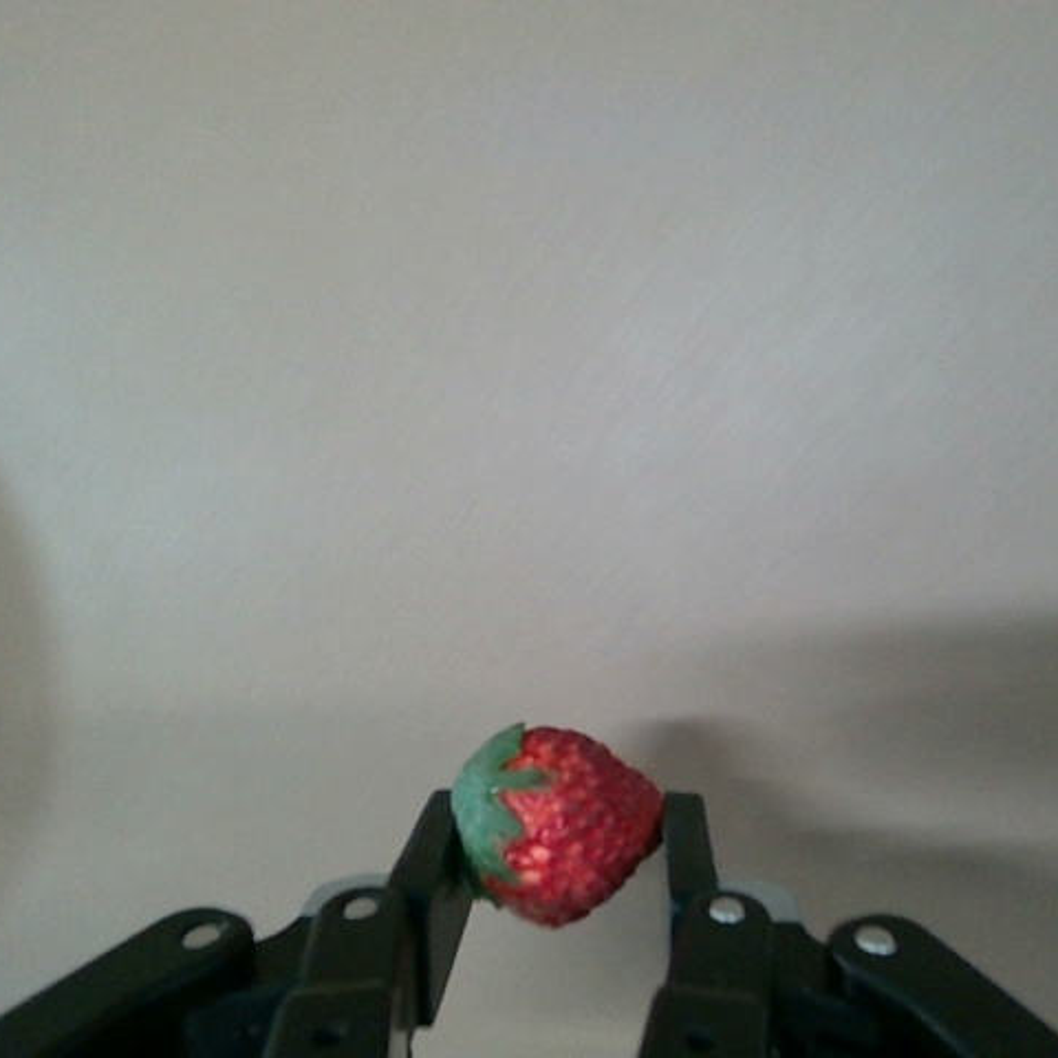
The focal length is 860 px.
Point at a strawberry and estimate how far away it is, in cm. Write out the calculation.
Location: (556, 816)
Edge pixels: (474, 755), (619, 887)
Apparent size = √((619 − 474)² + (887 − 755)²) = 196 px
Physical size ≈ 3.3 cm
Distance from the camera = focal length × physical size ÷ apparent size = 860 × 3.3 ÷ 196 = 14.5 cm
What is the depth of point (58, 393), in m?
0.25
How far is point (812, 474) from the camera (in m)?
0.17
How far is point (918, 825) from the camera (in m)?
0.17
